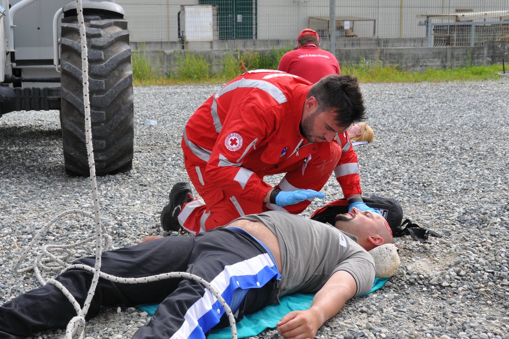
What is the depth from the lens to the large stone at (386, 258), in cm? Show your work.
Edge pixels: (381, 244), (390, 276)
Physical size parallel to the image plane ≈ 16.2 cm
Apparent size = √((390 − 381)² + (276 − 244)²) = 33 px
Focal length ≈ 550 px
Depth = focal length × physical size ÷ apparent size = 550 × 16.2 ÷ 33 = 270.0 cm
